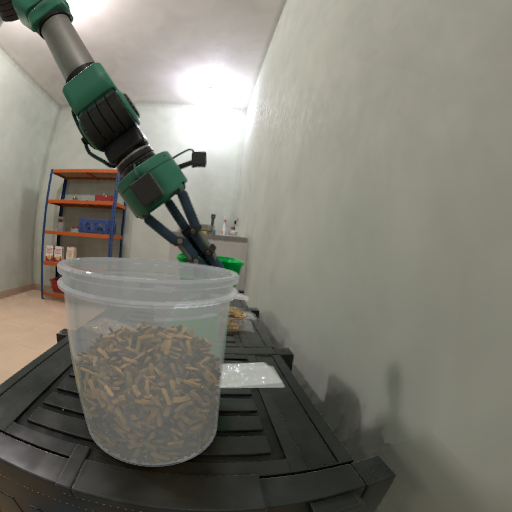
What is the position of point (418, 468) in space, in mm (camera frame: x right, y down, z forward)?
(234, 306, 235)

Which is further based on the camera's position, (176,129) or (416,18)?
(176,129)

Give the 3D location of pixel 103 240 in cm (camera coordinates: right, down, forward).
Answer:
(-194.2, -19.7, 294.0)

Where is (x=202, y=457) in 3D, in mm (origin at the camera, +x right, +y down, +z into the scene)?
(-56, 212, 214)

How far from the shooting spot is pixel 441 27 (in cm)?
22.2

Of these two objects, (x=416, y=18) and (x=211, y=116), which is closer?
(x=416, y=18)

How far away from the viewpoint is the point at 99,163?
9.419 feet

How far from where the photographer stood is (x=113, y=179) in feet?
9.548

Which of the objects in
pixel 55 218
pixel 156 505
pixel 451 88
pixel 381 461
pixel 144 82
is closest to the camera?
pixel 156 505

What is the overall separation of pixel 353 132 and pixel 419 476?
68.0cm

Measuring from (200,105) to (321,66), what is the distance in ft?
9.508

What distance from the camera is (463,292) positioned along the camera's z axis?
247mm

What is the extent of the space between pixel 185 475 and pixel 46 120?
13.747 feet

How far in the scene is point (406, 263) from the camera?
1.189 feet

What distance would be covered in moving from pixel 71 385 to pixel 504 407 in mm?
543

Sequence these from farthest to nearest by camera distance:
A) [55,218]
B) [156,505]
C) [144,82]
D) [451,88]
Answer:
[55,218]
[144,82]
[451,88]
[156,505]

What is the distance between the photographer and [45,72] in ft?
5.895

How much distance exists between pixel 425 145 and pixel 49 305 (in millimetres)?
3345

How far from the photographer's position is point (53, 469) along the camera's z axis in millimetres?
130

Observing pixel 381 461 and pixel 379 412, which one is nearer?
pixel 381 461

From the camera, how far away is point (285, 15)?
1284 millimetres

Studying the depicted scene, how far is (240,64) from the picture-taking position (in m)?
2.165

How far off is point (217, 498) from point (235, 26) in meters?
2.589
